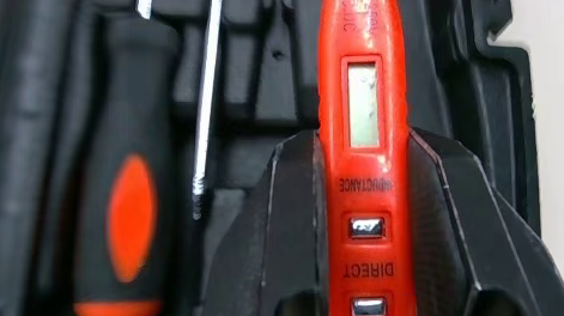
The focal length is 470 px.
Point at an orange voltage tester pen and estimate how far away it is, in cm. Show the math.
Location: (361, 50)
Opposite edges: (319, 113), (407, 109)
Size in pixels = √((407 − 319)² + (113 − 109)²) = 88 px
True size ≈ 1.7 cm
Depth = focal length × true size / size in pixels = 470 × 1.7 / 88 = 9.1 cm
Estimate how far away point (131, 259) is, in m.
0.127
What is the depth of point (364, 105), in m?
0.092
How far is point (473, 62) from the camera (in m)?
0.152
